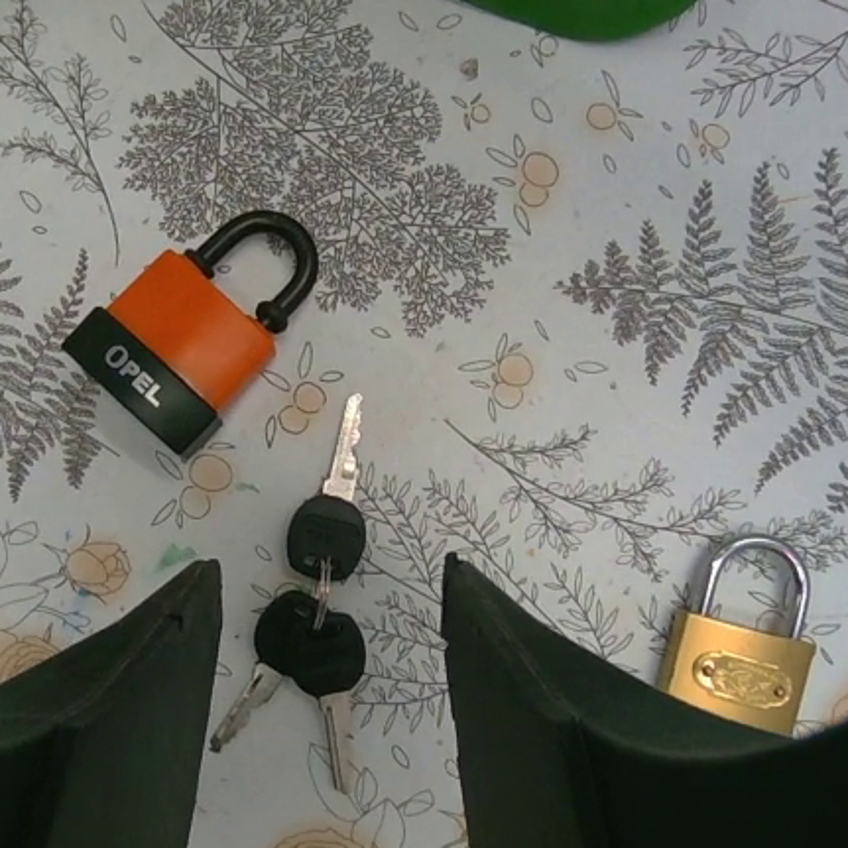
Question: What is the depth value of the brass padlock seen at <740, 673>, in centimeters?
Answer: 21.1

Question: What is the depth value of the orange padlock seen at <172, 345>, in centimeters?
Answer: 20.8

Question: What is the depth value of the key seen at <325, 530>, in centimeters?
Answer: 22.2

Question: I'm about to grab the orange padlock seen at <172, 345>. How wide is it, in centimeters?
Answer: 4.1

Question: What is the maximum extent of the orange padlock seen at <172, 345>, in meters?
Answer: 0.072

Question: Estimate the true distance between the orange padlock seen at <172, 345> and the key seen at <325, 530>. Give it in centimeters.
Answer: 6.7

